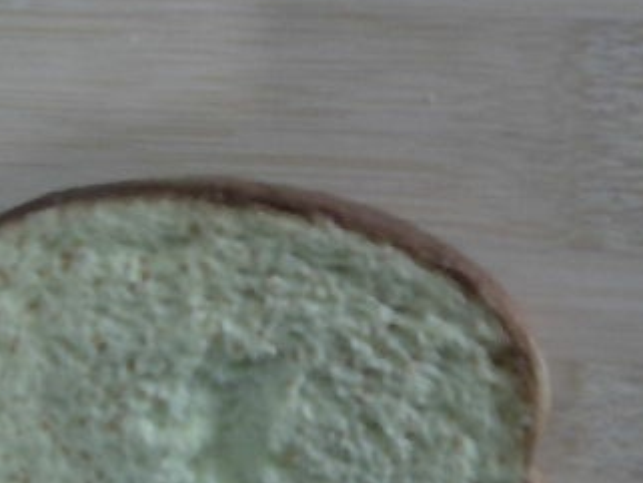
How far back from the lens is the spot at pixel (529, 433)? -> I'd estimate 144 millimetres.
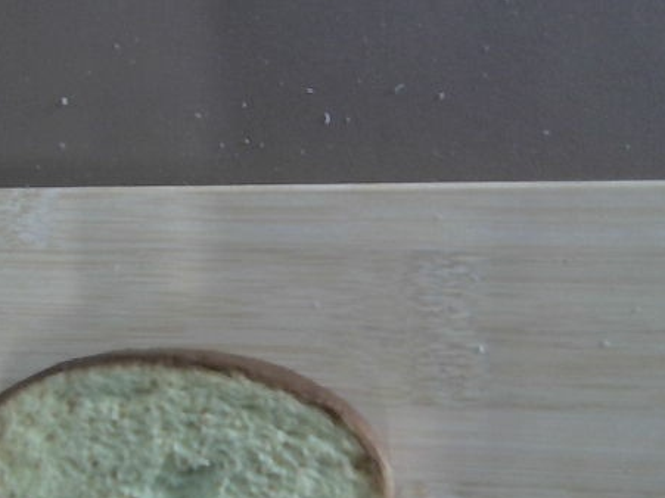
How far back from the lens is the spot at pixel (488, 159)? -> I'd estimate 187 millimetres.
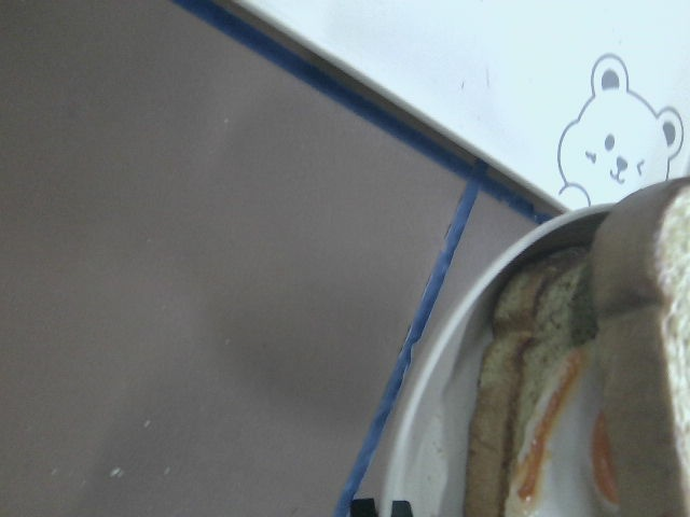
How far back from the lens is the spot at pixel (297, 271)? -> I'd estimate 254 millimetres.
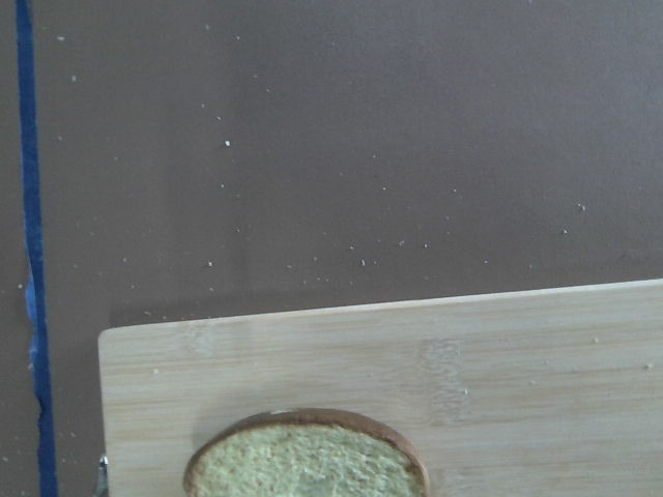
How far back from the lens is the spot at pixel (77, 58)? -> I'd estimate 256 millimetres.
